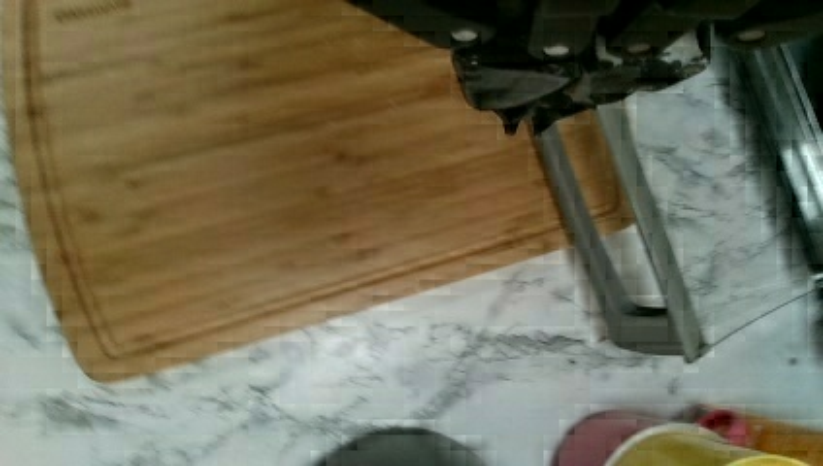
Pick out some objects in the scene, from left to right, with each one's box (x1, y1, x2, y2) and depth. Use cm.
wooden cutting board: [4, 0, 631, 381], 40.3 cm
pink cup: [555, 410, 666, 466], 40.6 cm

